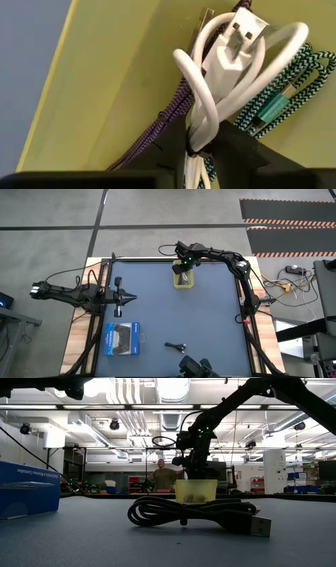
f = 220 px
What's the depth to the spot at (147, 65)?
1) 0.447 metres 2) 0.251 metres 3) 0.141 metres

3) 0.141 metres

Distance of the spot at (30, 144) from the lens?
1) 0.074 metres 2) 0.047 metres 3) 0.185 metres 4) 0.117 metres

3) 0.185 metres

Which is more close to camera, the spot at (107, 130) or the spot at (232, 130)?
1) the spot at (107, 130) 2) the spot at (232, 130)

2) the spot at (232, 130)

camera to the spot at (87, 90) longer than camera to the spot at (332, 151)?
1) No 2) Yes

2) Yes

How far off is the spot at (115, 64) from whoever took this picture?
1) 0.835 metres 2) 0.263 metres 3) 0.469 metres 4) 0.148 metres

4) 0.148 metres

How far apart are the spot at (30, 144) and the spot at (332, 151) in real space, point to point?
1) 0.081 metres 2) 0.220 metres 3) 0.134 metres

2) 0.220 metres

